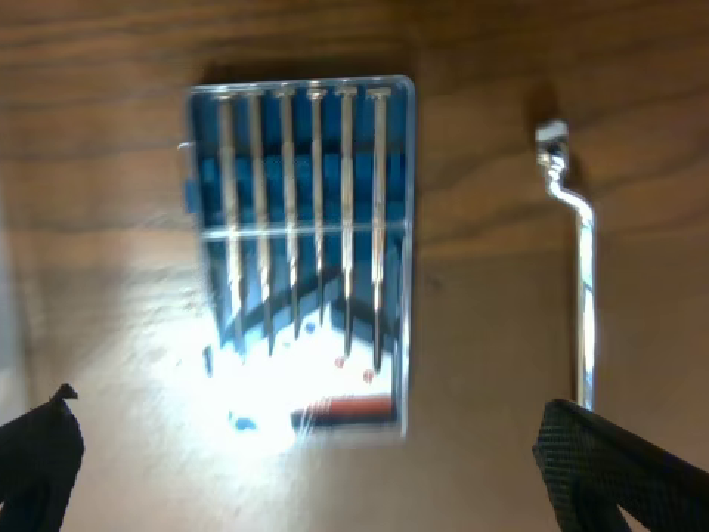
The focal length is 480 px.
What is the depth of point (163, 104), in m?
0.15
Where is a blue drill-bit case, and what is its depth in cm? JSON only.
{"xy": [300, 392], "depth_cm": 19.4}
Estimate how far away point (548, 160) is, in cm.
15.9
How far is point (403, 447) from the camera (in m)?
0.20
